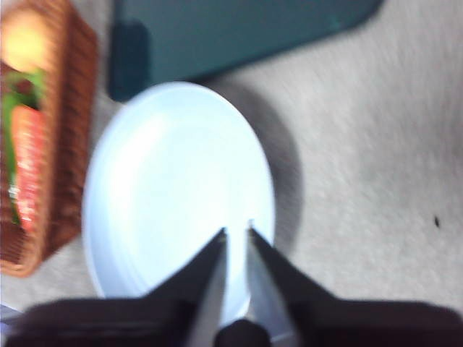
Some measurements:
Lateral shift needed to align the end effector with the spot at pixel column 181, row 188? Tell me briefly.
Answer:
4.7 centimetres to the left, approximately.
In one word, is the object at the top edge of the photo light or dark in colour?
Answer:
Dark
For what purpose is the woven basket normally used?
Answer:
It is normally used for holding or carrying items such as food.
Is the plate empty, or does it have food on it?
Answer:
Empty
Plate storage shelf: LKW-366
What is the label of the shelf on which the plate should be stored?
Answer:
LKW-366
